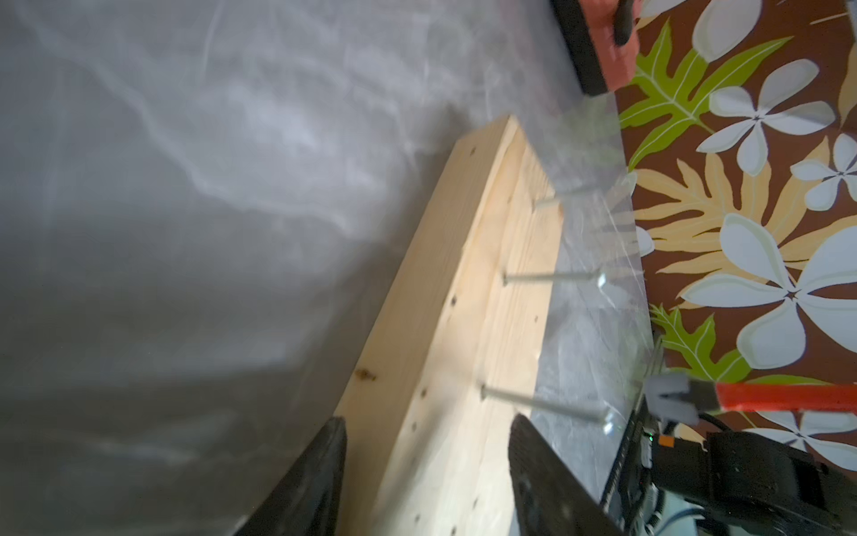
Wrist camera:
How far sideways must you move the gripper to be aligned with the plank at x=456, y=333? Right 1.2 cm.
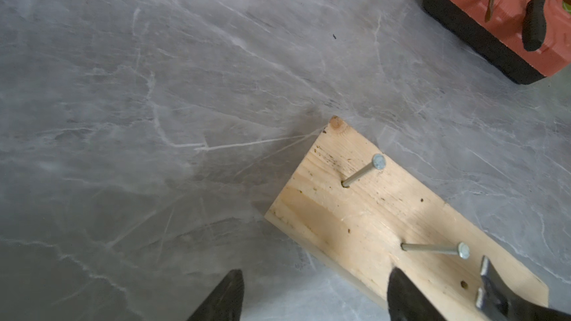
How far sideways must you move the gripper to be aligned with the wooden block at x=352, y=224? Right 2.3 cm.
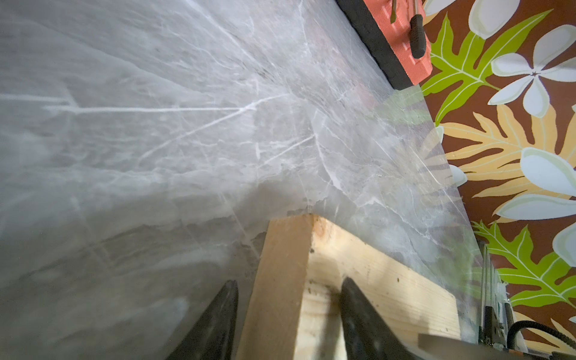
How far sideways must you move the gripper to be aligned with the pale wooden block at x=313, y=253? Right 1.2 cm.
